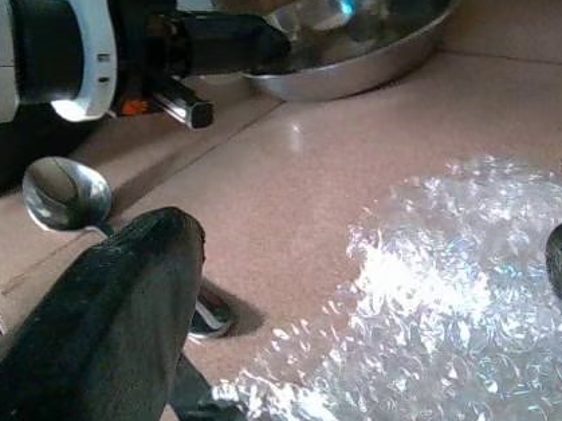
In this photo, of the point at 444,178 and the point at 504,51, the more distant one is the point at 504,51.
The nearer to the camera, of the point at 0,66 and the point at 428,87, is the point at 0,66.
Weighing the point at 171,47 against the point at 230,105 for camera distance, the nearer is the point at 171,47.
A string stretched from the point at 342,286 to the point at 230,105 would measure 207 mm.
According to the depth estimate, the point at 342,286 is 198 mm from the camera.
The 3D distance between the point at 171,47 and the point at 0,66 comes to 77 mm.
